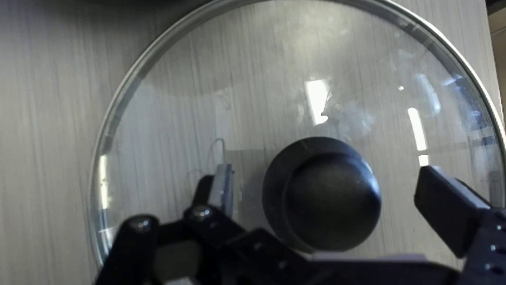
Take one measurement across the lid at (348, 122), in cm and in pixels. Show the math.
True span ~ 24.4 cm
Endpoints: (104, 119), (499, 124)
Span in pixels = sqrt((499 - 104)**2 + (124 - 119)**2) = 395 px
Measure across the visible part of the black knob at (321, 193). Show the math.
True span ~ 5.7 cm
Endpoints: (262, 196), (379, 192)
Span in pixels = sqrt((379 - 262)**2 + (196 - 192)**2) = 117 px
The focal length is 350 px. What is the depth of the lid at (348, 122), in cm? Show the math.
Distance = focal length * true span / span in pixels = 350 * 24.4 / 395 = 21.6 cm
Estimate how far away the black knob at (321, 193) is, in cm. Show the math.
Distance = focal length * true span / span in pixels = 350 * 5.7 / 117 = 17.1 cm
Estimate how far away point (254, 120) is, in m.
0.22
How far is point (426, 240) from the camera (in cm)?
21.7
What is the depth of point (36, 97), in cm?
20.9
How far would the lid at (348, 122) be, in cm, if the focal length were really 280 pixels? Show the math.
Distance = focal length * true span / span in pixels = 280 * 24.4 / 395 = 17.3 cm
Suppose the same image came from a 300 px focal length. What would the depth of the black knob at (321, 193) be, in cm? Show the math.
Distance = focal length * true span / span in pixels = 300 * 5.7 / 117 = 14.6 cm
